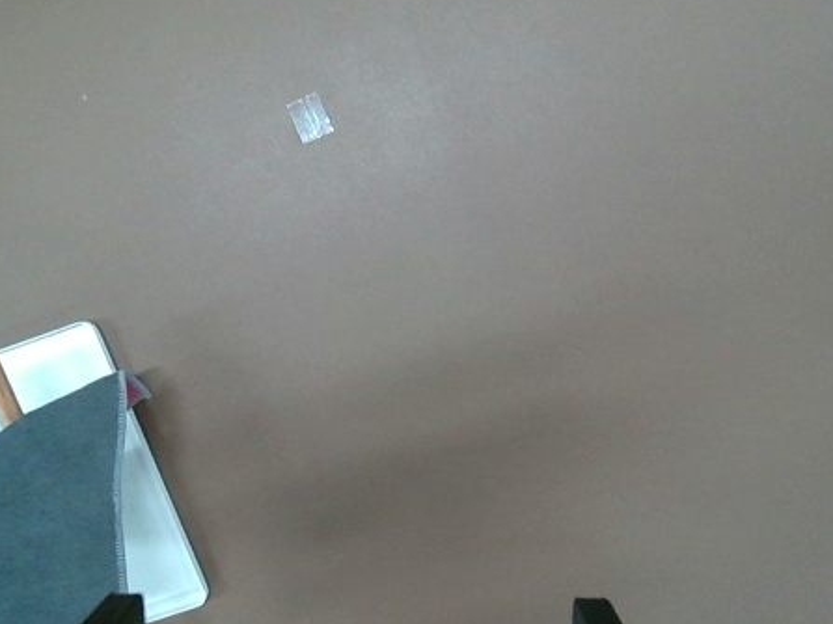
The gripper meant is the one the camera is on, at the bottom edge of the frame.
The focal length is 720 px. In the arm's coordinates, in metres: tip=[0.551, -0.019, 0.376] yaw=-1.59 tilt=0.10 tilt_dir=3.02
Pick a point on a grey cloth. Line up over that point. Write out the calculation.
Grey cloth: at (23, 516)
Spot straight below the gripper: (399, 327)
Error right in the image: about -0.229 m
Error up in the image: about -0.092 m
Image right, in the arm's axes = (cos(yaw), sin(yaw)) = (cos(-1.59), sin(-1.59)) = (-0.019, -1.000)
Image up, in the arm's axes = (-sin(yaw), cos(yaw)) = (1.000, -0.019)
Move = error right * image right + error up * image up = -0.229 * (-0.019, -1.000) + (-0.092) * (1.000, -0.019) = (-0.088, 0.231) m
Goal = tip + move = (0.551, -0.019) + (-0.088, 0.231) = (0.463, 0.212) m
Length of the move = sqrt((-0.088)^2 + 0.231^2) = 0.247 m
Lined up to begin with (within 0.02 m)? 0.247 >= 0.02, so no
